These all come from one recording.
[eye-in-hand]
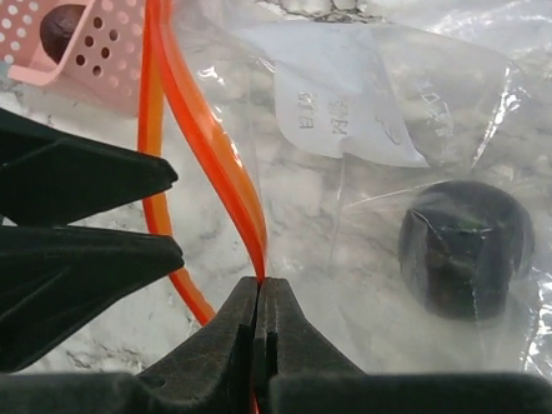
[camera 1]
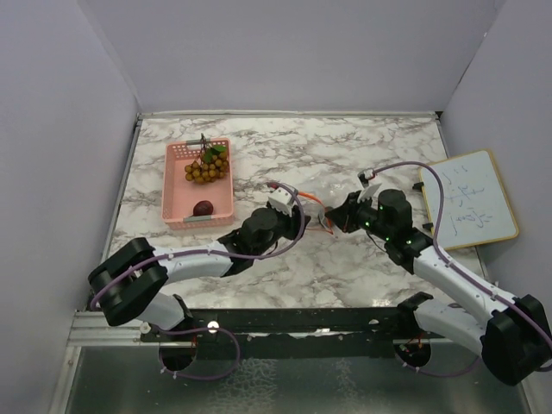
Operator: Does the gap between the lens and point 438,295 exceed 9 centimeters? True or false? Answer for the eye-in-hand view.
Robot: True.
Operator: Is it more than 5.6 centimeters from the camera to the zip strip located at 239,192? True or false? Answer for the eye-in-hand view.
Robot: True.
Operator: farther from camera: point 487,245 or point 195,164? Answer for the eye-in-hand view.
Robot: Point 195,164.
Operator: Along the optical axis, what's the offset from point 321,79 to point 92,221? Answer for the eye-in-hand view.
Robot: 17.0 centimeters.
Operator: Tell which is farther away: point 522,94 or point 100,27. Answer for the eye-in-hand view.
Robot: Point 100,27.
